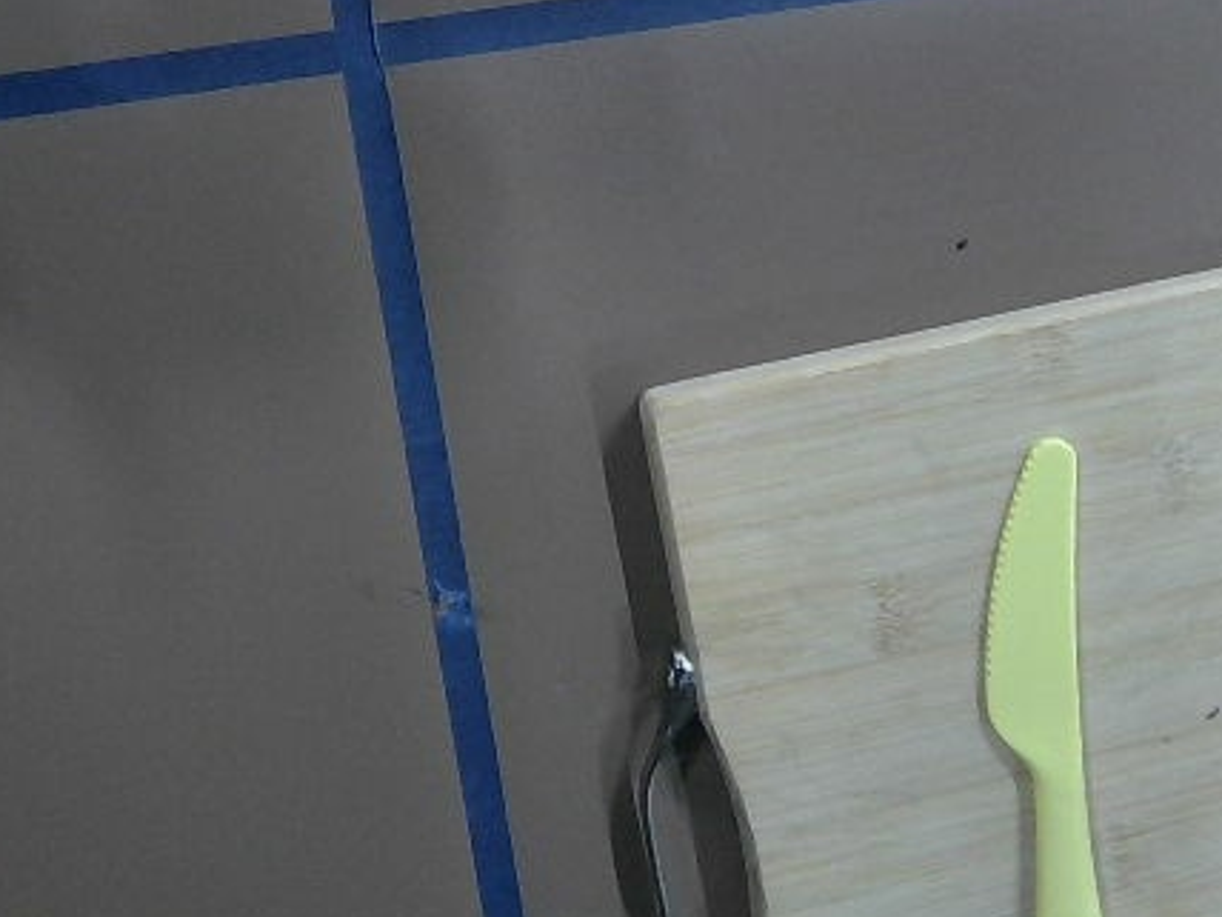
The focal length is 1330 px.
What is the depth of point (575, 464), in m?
0.321
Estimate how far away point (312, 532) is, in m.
0.316
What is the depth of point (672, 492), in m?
0.312
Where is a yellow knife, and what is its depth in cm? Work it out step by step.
Location: (1032, 635)
Edges: (989, 713), (1078, 707)
Apparent span = √((1078 − 989)² + (713 − 707)²) = 89 px
True span ≈ 2.2 cm
Distance = focal length × true span ÷ apparent span = 1330 × 2.2 ÷ 89 = 32.9 cm
